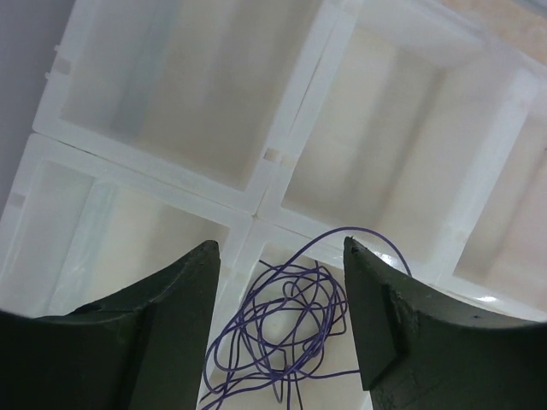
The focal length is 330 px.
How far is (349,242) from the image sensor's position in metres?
0.139

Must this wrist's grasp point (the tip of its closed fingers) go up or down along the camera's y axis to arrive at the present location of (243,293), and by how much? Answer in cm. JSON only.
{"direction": "down", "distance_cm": 3.1}

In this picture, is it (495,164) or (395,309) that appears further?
(495,164)

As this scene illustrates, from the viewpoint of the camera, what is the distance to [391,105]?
26.5 cm

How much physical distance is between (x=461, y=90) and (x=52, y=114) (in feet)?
0.851

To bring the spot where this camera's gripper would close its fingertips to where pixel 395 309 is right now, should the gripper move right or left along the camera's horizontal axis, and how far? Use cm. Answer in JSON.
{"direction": "right", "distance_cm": 2.7}

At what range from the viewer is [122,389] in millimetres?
66

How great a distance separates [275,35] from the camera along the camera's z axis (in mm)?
243

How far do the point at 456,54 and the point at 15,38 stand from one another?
1.002 ft

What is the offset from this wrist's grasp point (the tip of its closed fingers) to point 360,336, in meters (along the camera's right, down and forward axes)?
(0.028, 0.026, -0.034)

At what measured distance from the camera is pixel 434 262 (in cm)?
20.7

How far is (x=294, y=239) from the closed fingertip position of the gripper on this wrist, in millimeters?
43

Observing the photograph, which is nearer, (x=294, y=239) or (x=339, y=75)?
(x=294, y=239)

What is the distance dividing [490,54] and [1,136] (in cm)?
33.6

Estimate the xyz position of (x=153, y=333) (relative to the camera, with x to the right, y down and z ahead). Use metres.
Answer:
(-0.028, 0.029, 0.074)

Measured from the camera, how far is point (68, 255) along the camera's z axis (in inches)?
9.73

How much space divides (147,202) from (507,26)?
32.3 centimetres

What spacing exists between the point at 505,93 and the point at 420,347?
0.196 meters

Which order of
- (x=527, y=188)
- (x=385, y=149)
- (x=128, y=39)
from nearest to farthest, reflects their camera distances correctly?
(x=128, y=39) < (x=385, y=149) < (x=527, y=188)

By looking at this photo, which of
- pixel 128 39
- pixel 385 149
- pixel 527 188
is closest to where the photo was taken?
pixel 128 39

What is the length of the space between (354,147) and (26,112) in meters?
0.240

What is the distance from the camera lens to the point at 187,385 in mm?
100

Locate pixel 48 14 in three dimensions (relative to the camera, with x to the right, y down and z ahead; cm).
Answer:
(-15.4, -12.8, 22.2)

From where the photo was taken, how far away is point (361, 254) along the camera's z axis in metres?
0.121

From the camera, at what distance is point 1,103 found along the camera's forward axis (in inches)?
8.84

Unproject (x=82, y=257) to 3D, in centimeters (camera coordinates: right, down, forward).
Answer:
(-14.7, 3.9, 24.9)

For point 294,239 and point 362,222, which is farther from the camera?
point 362,222
